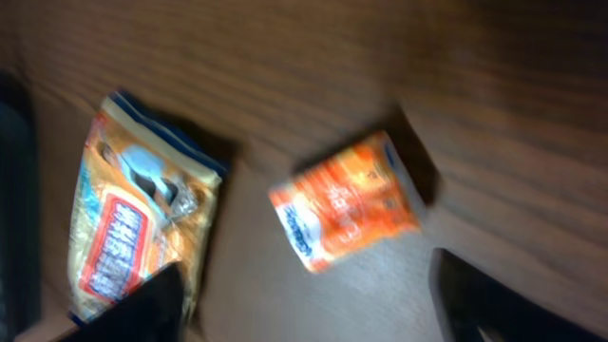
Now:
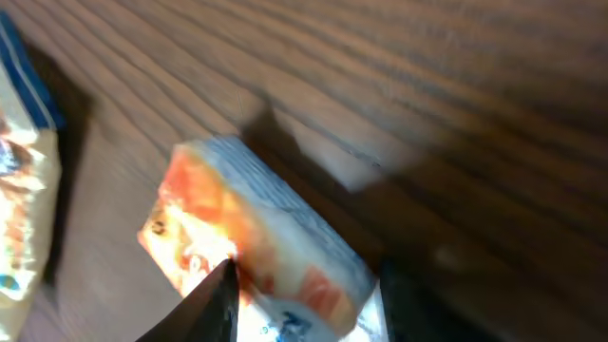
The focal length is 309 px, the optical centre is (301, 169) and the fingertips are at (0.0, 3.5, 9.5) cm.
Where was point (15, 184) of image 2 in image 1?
[189, 222]
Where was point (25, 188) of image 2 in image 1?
[195, 224]
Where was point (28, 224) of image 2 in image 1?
[193, 255]
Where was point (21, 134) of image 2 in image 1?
[205, 179]
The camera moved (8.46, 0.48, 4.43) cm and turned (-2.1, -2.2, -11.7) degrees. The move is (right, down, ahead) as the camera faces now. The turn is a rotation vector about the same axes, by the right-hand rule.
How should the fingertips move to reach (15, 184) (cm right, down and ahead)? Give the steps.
In image 1: (189, 222)
Lens distortion: small
With the camera's turn undone = (189, 222) rotated by (2.1, 2.2, 11.7) degrees = (196, 188)
Disparity in x = 196 − 15 = 181 px
Pixels from centre = 196 − 301 = -105 px
Depth = (focal length × move right − pixels from centre × move ahead) ÷ disparity = (309 × 8.46 − (-105) × 4.43) ÷ 181 = (2614.14 − (-465.15)) ÷ 181 = 3079.29 ÷ 181 = 17.0 cm
Right of the camera ≈ -15.9 cm
Down from the camera ≈ 0.8 cm
Offset = (right, down, depth) − fingertips = (-15.9, 0.8, 17.0) − (0.0, 3.5, 9.5) = (-15.9, -2.7, 7.5) cm
Between the fingers? no
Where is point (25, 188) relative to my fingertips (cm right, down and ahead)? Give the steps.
In image 1: (195, 224)
Lens distortion: small
With the camera's turn undone = (195, 224) rotated by (2.1, 2.2, 11.7) degrees = (201, 191)
Disparity in x = 201 − 25 = 176 px
Pixels from centre = 201 − 301 = -100 px
Depth = (focal length × move right − pixels from centre × move ahead) ÷ disparity = (309 × 8.46 − (-100) × 4.43) ÷ 176 = (2614.14 − (-443)) ÷ 176 = 3057.14 ÷ 176 = 17.4 cm
Right of the camera ≈ -15.7 cm
Down from the camera ≈ 1.1 cm
Offset = (right, down, depth) − fingertips = (-15.7, 1.1, 17.4) − (0.0, 3.5, 9.5) = (-15.7, -2.4, 7.9) cm
Between the fingers? no
